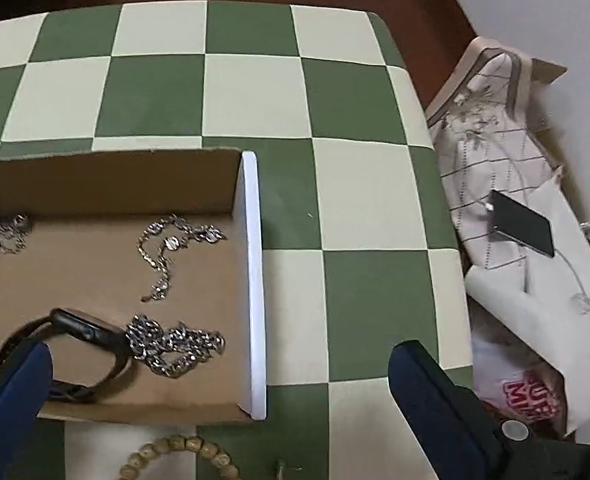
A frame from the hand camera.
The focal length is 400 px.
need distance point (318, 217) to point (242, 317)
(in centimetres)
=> about 8.8 centimetres
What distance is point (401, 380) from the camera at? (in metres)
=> about 0.105 metres
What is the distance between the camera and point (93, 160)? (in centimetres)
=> about 17.2 centimetres
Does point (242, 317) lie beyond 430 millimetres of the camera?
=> nope
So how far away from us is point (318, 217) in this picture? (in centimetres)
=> about 25.6 centimetres
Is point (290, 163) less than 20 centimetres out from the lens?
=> nope
